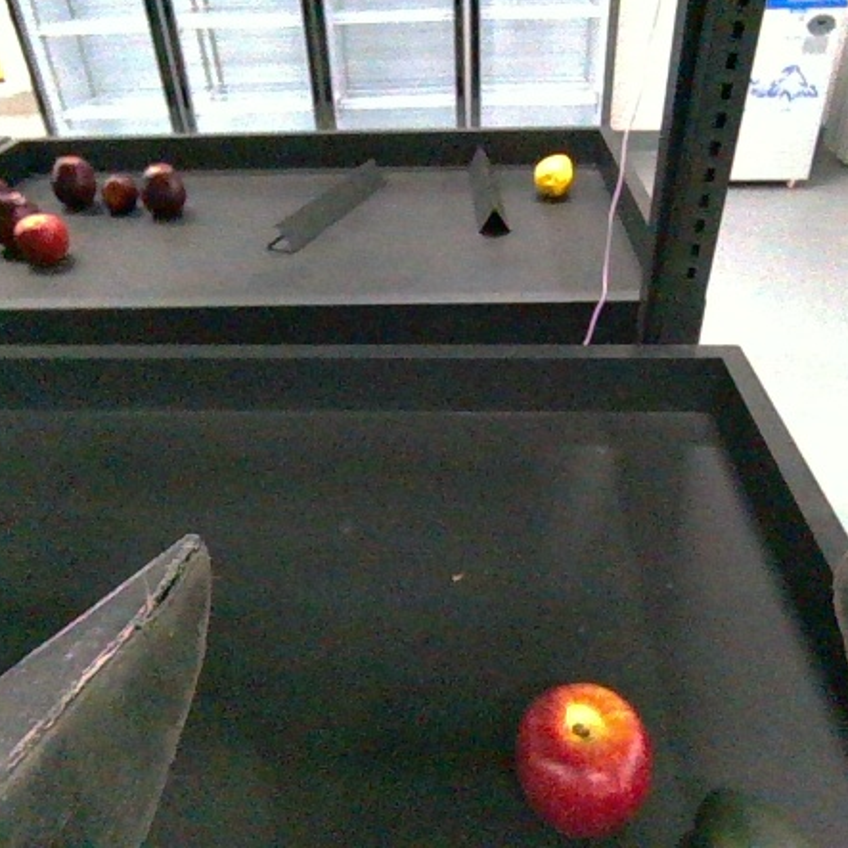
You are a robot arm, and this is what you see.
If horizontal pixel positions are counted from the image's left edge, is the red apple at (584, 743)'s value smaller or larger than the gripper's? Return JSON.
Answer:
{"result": "larger"}
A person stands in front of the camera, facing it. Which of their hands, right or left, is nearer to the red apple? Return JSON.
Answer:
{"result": "left"}
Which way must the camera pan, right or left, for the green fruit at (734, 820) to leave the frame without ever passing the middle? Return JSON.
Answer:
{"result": "left"}
